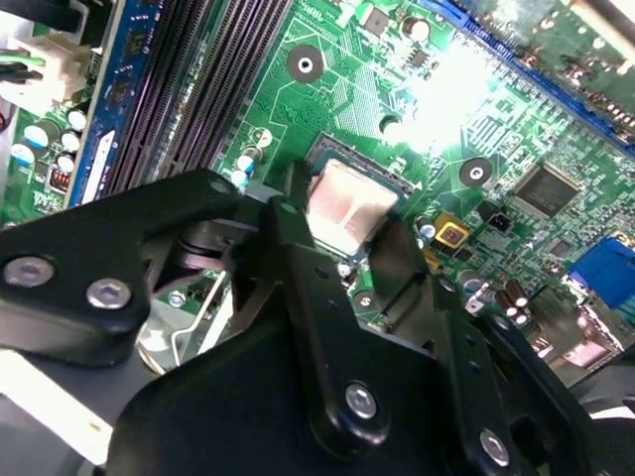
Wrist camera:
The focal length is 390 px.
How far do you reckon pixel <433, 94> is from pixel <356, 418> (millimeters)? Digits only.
111
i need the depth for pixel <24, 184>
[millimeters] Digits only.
153
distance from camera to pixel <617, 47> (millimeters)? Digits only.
61
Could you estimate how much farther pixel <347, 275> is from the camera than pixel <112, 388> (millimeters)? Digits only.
109
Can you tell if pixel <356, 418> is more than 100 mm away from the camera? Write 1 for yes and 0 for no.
0
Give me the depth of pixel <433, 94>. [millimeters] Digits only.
134
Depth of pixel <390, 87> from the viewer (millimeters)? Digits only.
133
